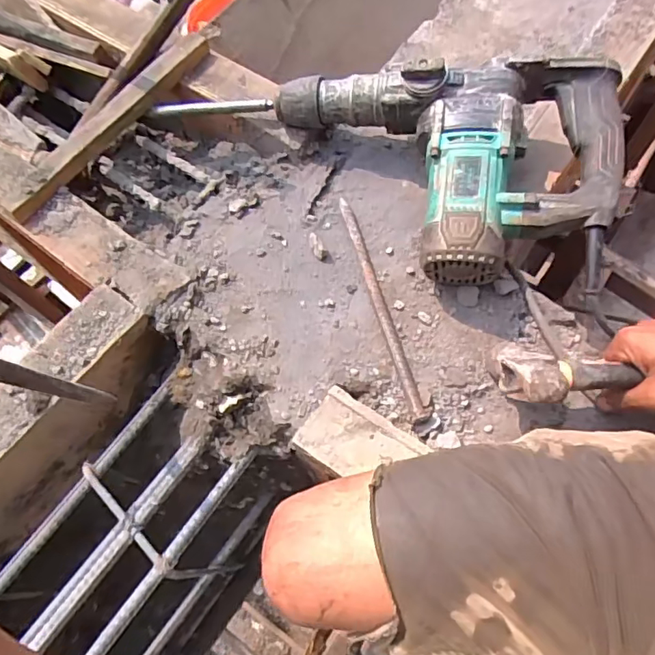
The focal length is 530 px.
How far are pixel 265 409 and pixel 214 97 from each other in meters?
0.402

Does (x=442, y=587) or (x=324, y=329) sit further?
(x=324, y=329)

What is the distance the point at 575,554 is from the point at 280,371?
29.7cm

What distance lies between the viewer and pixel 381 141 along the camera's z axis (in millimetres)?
639

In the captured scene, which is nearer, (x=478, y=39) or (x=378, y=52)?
(x=478, y=39)

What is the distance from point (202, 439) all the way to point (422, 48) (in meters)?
0.578

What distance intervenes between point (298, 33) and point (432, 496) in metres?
0.840

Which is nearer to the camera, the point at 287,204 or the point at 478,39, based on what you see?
the point at 287,204

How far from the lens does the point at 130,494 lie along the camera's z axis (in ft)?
2.162

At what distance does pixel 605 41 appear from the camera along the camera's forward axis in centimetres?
67.2

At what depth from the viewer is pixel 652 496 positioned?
0.352m

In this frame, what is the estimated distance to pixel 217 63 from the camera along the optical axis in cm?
68.3

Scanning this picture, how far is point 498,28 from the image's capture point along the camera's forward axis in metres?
0.710

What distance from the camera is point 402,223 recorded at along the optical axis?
59.9 cm

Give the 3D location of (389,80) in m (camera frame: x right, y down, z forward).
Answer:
(0.066, -0.262, 0.559)

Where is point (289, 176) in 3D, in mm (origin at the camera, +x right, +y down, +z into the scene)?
(-47, -187, 650)

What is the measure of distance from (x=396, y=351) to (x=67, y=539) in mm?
451

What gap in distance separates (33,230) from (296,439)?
38.6cm

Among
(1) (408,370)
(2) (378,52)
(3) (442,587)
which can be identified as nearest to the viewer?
(3) (442,587)

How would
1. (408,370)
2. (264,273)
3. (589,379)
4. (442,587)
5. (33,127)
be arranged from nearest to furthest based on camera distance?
(442,587), (589,379), (408,370), (264,273), (33,127)

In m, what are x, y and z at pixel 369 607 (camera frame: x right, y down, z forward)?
(0.030, 0.198, 0.373)

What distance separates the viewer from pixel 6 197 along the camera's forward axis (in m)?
0.599

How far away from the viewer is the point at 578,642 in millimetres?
339
